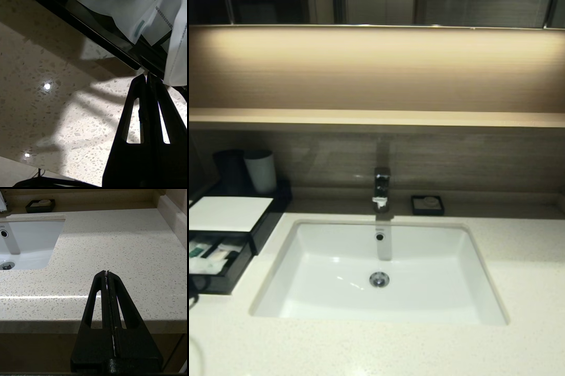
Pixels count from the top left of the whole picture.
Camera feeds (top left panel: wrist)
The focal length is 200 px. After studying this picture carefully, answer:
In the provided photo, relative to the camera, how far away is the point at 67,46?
0.149 m

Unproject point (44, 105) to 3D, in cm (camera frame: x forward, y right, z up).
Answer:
(17.9, -4.0, -1.0)

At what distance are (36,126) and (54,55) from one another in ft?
0.240

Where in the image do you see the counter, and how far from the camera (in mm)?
(24, 95), 173 mm

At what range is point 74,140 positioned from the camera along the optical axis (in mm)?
205

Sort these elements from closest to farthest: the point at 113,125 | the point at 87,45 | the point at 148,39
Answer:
the point at 148,39 < the point at 87,45 < the point at 113,125

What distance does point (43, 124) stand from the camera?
19.2 cm

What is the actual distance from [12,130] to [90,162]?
0.086 meters

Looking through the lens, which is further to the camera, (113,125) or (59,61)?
(113,125)

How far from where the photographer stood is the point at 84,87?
0.556 ft

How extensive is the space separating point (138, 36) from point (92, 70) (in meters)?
0.052

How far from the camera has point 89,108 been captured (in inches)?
7.17

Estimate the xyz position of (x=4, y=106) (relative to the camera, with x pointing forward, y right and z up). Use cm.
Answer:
(18.0, -7.1, -1.0)

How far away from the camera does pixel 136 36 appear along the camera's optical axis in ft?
0.392

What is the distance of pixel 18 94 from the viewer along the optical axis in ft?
0.567

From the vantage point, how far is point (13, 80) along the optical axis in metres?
0.166

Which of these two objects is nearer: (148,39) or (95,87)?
(148,39)

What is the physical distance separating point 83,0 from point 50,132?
125mm
